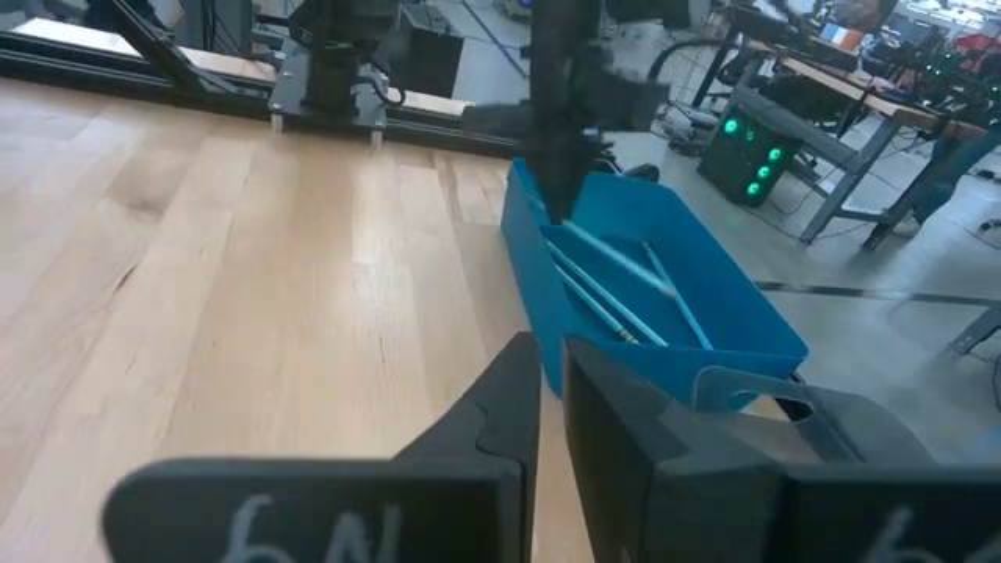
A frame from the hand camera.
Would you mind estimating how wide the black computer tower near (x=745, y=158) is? 49.2 cm
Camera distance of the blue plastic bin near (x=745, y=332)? 40.9 cm
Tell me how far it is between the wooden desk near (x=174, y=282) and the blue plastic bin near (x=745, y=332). 42.6 cm
